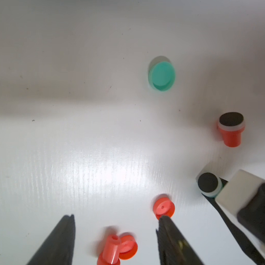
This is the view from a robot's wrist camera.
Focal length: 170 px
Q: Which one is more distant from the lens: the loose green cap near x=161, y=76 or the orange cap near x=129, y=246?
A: The orange cap sits farther back.
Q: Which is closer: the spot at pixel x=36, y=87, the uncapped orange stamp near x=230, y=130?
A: The spot at pixel x=36, y=87.
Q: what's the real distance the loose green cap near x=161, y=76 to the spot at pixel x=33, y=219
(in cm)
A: I'd say 18.6 centimeters.
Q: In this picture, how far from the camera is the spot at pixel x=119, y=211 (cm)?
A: About 20.2 centimeters from the camera.
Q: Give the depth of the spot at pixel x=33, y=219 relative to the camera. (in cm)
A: That's 16.7 centimeters.
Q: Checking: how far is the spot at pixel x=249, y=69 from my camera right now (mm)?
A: About 215 millimeters from the camera.
